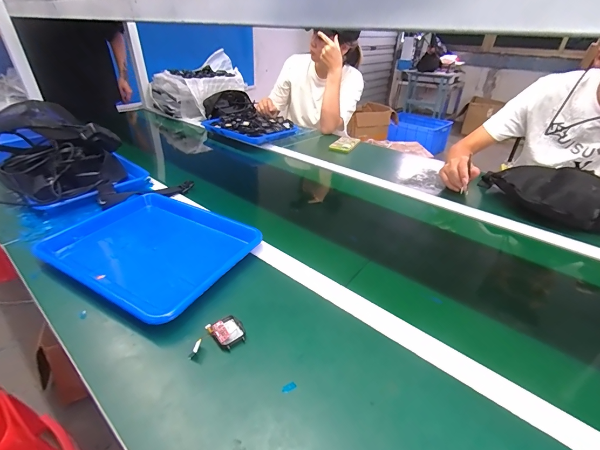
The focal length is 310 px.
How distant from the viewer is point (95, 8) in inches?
25.31

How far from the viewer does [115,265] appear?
20.51 inches

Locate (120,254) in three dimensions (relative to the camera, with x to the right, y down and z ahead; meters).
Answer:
(-0.318, 0.052, 0.542)

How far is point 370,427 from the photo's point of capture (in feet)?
1.077

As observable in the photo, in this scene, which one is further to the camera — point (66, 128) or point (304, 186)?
point (304, 186)

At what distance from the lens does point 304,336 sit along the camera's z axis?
42.6 cm

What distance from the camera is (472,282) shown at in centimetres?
115.0

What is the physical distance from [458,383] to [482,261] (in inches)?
35.55

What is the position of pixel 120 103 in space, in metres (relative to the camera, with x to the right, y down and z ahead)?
(-0.902, -0.609, 1.537)

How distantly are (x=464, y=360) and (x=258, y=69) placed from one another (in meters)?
2.522

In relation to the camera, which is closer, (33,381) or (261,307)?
(261,307)

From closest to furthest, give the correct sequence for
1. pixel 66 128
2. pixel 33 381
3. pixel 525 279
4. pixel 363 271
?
pixel 363 271
pixel 66 128
pixel 525 279
pixel 33 381

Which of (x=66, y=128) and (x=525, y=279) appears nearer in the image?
(x=66, y=128)

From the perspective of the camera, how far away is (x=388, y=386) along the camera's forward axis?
1.189 ft

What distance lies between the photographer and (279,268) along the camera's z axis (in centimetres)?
54.3

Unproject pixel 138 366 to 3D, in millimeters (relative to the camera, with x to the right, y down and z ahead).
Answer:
(-203, 178, 384)

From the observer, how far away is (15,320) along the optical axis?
124.3 cm

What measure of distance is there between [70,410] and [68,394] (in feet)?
0.166

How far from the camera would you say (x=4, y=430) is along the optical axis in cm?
60.3

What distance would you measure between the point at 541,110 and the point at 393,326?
0.834 meters

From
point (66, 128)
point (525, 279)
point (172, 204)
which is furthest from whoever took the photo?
point (525, 279)

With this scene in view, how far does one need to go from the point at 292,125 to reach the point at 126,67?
98.7cm

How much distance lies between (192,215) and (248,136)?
51.2 cm
